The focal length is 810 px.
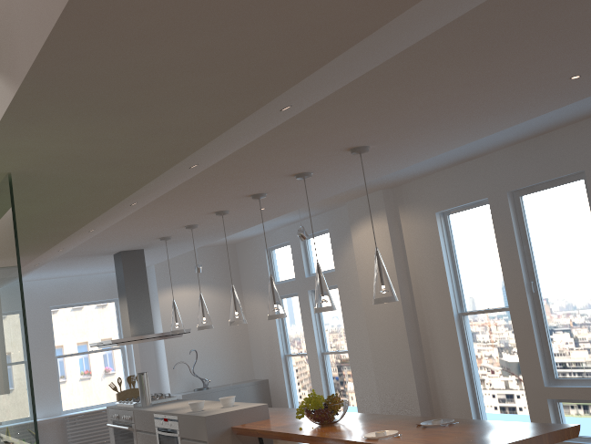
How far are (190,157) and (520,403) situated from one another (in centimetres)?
493

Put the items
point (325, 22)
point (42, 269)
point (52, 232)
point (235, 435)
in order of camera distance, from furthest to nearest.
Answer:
point (42, 269) > point (235, 435) > point (52, 232) > point (325, 22)

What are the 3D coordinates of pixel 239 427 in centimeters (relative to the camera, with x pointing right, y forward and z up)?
(-47, 672, -170)

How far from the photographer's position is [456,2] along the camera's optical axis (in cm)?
247

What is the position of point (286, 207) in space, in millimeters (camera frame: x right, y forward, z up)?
(-86, 7416, 134)

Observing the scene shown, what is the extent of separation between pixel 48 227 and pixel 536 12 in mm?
3012

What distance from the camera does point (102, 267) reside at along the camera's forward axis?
1045cm

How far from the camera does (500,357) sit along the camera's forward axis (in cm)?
753

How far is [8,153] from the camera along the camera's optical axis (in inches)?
114

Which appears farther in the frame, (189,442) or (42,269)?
(42,269)

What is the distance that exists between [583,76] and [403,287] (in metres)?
4.47

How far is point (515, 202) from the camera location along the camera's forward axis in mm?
7185

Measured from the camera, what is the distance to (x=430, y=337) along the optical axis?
8241mm

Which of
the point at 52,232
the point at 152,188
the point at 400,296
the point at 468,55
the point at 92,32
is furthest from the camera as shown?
the point at 400,296

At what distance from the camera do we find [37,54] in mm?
1973

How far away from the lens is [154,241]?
844 centimetres

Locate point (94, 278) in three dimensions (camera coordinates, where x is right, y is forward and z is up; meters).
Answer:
(-2.87, 11.37, -0.81)

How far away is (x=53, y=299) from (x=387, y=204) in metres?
5.14

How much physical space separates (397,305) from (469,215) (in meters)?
1.29

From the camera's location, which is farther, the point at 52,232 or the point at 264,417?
the point at 264,417

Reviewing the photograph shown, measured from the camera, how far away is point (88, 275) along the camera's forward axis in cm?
1133

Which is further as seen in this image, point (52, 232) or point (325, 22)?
point (52, 232)

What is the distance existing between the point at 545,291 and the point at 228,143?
13.6 ft
